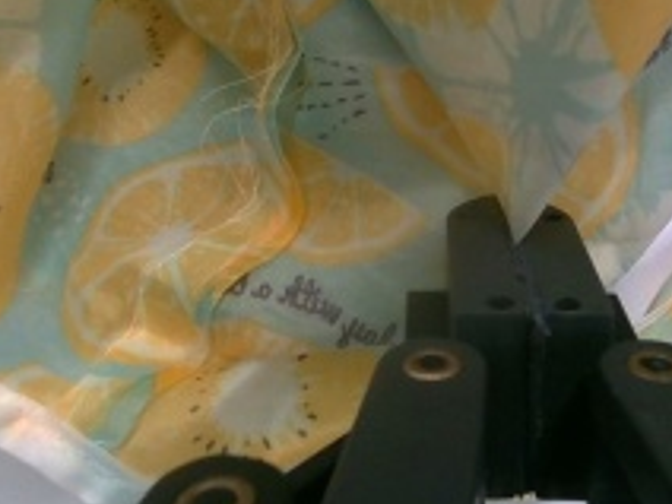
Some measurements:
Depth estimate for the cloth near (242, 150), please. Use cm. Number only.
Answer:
14.7
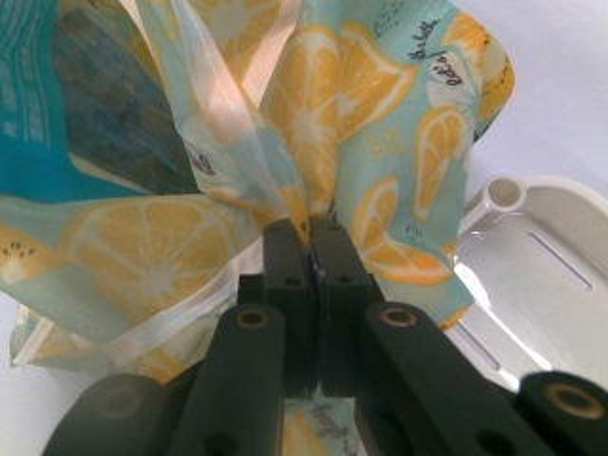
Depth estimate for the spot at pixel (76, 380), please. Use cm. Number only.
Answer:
23.4
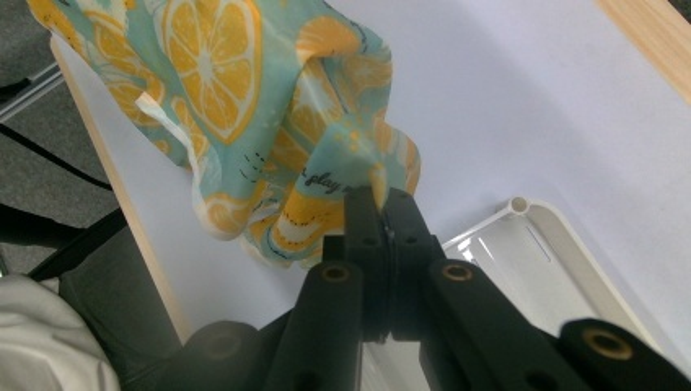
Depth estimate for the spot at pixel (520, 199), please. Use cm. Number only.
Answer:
28.8
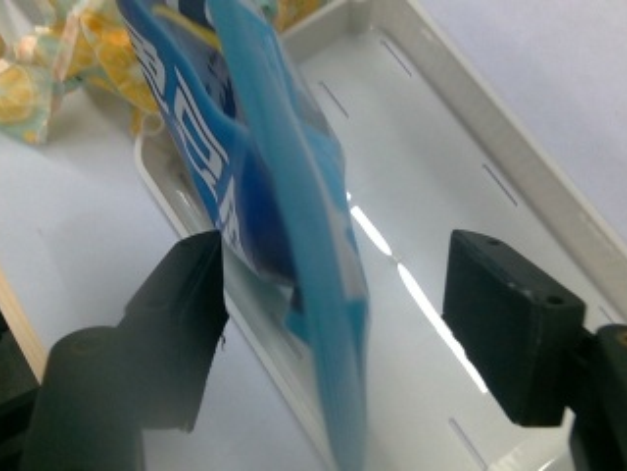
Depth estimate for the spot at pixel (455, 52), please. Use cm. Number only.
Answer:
27.1
